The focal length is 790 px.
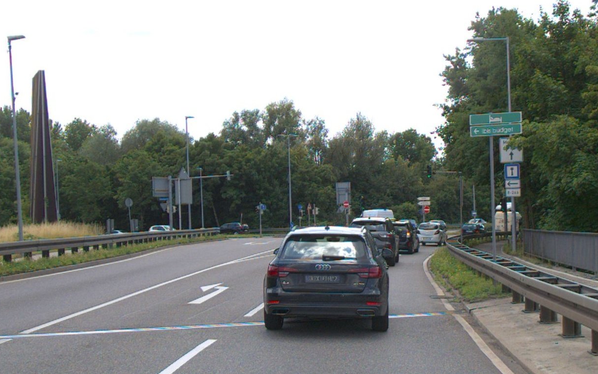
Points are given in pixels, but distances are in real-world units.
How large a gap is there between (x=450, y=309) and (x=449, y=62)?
125 ft

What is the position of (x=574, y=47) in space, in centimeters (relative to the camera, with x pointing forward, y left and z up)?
(3062, -1068, 512)

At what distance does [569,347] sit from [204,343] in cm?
442

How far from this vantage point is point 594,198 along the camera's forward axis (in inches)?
1074

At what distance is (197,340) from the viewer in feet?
33.9

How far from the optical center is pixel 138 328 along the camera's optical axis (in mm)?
11436

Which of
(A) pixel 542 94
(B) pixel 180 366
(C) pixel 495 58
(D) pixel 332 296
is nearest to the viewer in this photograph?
(B) pixel 180 366

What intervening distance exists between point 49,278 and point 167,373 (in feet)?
45.1

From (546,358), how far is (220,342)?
13.1 feet

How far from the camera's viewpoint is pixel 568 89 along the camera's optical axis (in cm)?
3185

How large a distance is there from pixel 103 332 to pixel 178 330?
3.38ft

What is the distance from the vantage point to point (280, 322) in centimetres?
1104

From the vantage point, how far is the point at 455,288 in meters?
17.7

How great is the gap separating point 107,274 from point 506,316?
13256 mm

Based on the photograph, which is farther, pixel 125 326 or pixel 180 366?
pixel 125 326

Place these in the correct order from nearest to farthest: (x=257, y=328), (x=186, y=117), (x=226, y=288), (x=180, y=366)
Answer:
(x=180, y=366), (x=257, y=328), (x=226, y=288), (x=186, y=117)

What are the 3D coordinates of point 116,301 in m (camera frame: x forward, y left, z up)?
(15.22, 3.51, -2.08)

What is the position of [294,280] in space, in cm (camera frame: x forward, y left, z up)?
(1028, 6, -116)

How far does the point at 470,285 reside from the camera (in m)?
17.0

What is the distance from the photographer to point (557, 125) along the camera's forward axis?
25.0 metres

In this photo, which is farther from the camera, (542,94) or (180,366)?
(542,94)

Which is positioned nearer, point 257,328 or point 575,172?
point 257,328

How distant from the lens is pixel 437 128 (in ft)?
157
